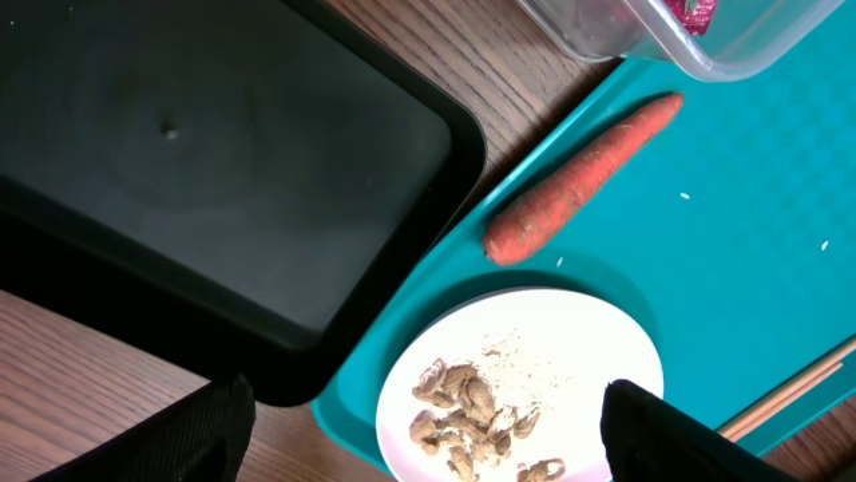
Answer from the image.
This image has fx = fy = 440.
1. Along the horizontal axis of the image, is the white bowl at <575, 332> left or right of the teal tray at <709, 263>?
left
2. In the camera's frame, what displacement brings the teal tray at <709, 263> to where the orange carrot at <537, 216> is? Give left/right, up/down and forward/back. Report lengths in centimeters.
12.2 cm left, 2.6 cm up, 5.0 cm back
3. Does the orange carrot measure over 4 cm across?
no
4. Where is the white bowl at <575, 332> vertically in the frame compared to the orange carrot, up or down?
down
